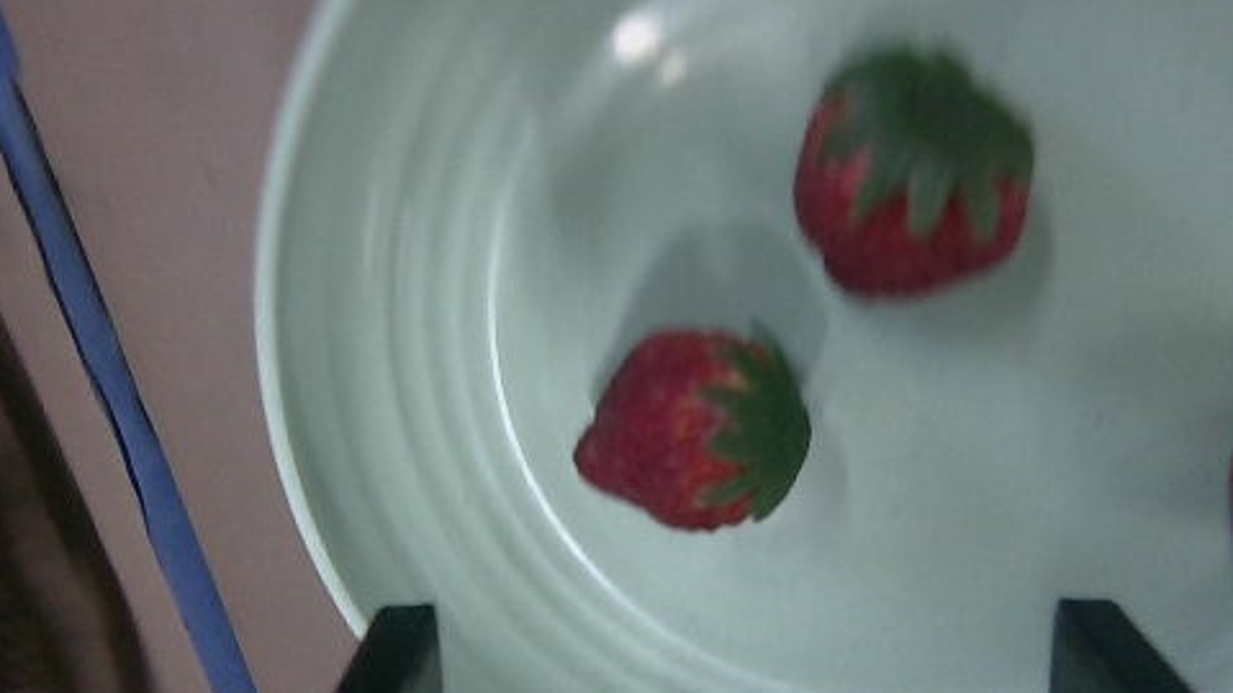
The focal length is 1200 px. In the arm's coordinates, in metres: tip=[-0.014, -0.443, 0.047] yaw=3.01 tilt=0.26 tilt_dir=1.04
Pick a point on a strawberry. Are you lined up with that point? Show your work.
Strawberry: at (699, 435)
Going straight down, the gripper lands at: (758, 512)
Error right in the picture ≈ -0.009 m
Error up in the picture ≈ 0.015 m
Picture right, in the arm's axes = (cos(yaw), sin(yaw)) = (cos(3.01), sin(3.01)) = (-0.991, 0.131)
Picture up, in the arm's axes = (-sin(yaw), cos(yaw)) = (-0.131, -0.991)
Move = error right × picture right + error up × picture up = -0.009 × (-0.991, 0.131) + 0.015 × (-0.131, -0.991) = (0.007, -0.016) m
Goal = tip + move = (-0.014, -0.443) + (0.007, -0.016) = (-0.007, -0.459) m
Length of the move = √(0.007² + (-0.016)²) = 0.017 m
Lined up (within 0.02 m)? 0.017 < 0.02, so yes
